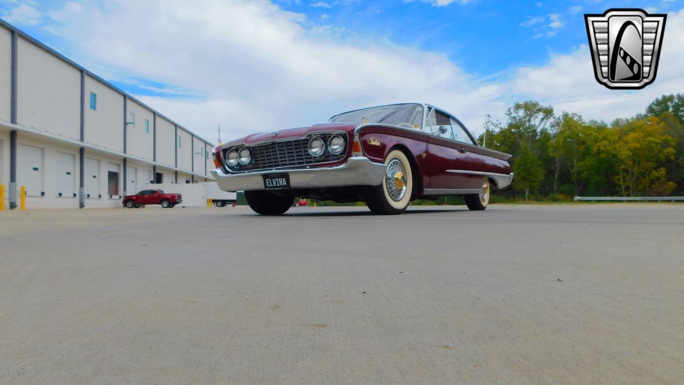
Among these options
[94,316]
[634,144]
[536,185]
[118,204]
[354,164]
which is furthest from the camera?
[536,185]

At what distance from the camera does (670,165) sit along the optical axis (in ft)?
154

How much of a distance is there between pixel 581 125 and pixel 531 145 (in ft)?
22.7

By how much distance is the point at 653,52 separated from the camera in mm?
7160

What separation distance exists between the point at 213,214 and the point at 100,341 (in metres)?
7.63

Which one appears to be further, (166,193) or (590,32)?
(166,193)

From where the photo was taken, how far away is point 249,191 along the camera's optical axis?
7.30 meters

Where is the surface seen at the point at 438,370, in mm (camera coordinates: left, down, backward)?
(-229, 423, -1098)

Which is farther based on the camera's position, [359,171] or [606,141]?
[606,141]

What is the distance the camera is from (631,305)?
162 cm

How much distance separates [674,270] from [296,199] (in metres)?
31.8

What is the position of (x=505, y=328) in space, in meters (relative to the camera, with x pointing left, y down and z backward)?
(-0.49, 0.41, -1.39)

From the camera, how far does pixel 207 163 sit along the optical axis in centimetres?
4962

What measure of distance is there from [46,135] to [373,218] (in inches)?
819

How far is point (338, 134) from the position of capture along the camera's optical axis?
587 cm

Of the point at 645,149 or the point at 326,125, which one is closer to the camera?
the point at 326,125

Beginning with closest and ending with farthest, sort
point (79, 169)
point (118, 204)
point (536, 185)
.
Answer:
point (79, 169) → point (118, 204) → point (536, 185)

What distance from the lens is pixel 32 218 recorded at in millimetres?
7383

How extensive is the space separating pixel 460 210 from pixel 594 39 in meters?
3.92

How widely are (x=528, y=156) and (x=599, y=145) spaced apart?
6.56 metres

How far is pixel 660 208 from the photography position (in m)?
11.0

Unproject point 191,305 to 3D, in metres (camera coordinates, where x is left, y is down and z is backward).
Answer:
(0.55, 0.41, -1.69)

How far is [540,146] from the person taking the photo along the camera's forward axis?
53.5m
